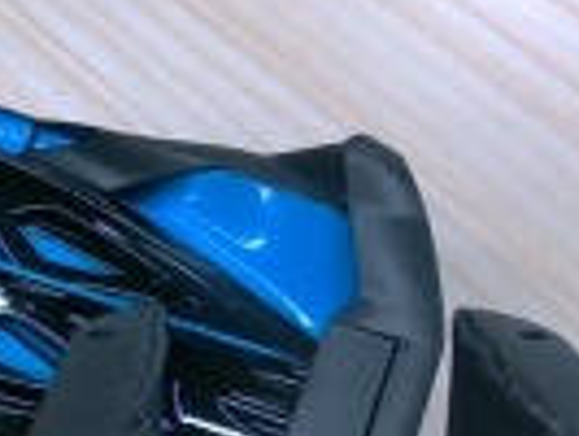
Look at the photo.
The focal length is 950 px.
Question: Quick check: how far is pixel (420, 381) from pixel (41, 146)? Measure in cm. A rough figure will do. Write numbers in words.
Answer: Six centimetres.

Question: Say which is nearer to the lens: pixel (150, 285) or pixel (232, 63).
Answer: Pixel (150, 285).

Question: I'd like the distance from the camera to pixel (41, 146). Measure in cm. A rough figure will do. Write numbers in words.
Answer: Twelve centimetres.

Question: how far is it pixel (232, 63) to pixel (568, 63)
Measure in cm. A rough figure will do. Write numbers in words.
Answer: Six centimetres.

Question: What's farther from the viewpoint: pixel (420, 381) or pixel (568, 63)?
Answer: Pixel (568, 63).

